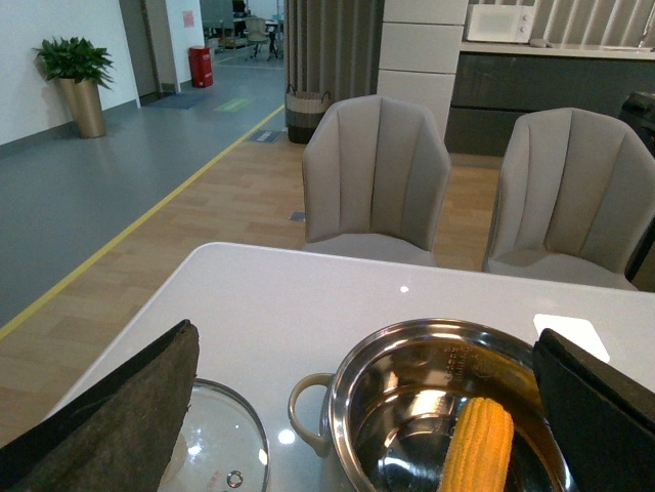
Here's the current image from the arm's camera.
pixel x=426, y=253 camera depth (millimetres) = 1395
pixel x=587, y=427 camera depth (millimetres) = 82
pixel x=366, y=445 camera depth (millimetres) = 411
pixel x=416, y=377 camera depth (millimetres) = 436
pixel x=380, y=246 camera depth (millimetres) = 1437
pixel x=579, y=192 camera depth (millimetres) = 1306
